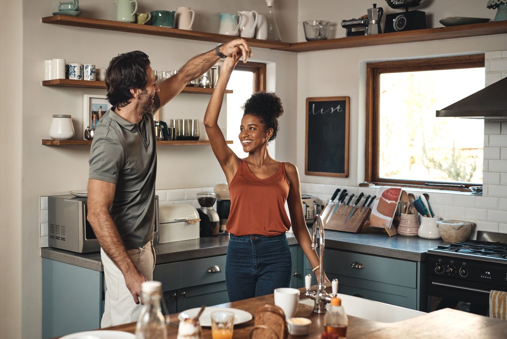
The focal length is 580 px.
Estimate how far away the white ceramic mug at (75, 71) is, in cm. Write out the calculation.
Opposite edges: (74, 63), (74, 79)
Physical span across the line of sight ≈ 10.3 cm
Span in pixels = 79 - 63 = 16 px
Depth = focal length · physical span / span in pixels = 580 · 10.3 / 16 = 373.4 cm
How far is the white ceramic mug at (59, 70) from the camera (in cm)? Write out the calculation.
Opposite edges: (58, 58), (58, 79)
Physical span across the line of sight ≈ 12.4 cm
Span in pixels = 79 - 58 = 21 px
Depth = focal length · physical span / span in pixels = 580 · 12.4 / 21 = 342.5 cm
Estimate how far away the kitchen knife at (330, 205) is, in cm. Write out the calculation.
Opposite edges: (338, 188), (321, 219)
Physical span across the line of sight ≈ 28.4 cm
Span in pixels = √((338 - 321)² + (219 - 188)²) = 35 px
Depth = focal length · physical span / span in pixels = 580 · 28.4 / 35 = 470.6 cm
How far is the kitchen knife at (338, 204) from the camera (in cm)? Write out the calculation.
Opposite edges: (346, 189), (327, 223)
Physical span across the line of sight ≈ 30.6 cm
Span in pixels = √((346 - 327)² + (223 - 189)²) = 39 px
Depth = focal length · physical span / span in pixels = 580 · 30.6 / 39 = 455.1 cm
